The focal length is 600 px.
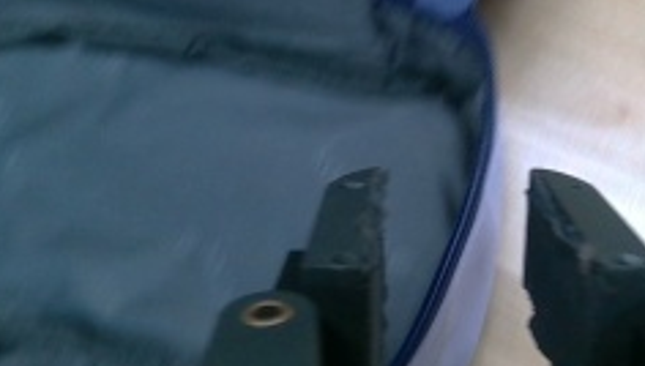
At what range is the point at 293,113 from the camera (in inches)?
7.01

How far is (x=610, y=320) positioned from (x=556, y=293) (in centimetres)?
1.2

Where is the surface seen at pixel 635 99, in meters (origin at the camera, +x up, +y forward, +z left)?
(0.022, 0.149, -0.084)

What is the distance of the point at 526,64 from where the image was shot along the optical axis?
0.529ft

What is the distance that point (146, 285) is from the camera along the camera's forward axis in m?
0.180

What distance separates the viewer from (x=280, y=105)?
18.0cm

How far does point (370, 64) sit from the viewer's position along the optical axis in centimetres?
16.6

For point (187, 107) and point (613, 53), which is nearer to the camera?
point (613, 53)

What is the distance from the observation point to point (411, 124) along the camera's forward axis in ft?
0.534

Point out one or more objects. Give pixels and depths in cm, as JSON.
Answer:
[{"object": "open pencil case", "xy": [107, 135], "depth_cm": 19.7}]

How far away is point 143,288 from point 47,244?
0.116ft

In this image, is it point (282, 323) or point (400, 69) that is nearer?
point (282, 323)

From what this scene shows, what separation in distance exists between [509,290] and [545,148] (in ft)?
0.131

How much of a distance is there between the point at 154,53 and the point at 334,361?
5.78 inches

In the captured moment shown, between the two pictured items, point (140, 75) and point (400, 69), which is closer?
point (400, 69)

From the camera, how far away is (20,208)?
19.8 centimetres

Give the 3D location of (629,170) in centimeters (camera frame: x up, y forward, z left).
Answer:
(0.3, 14.5, -8.0)

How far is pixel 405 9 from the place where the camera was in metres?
0.151
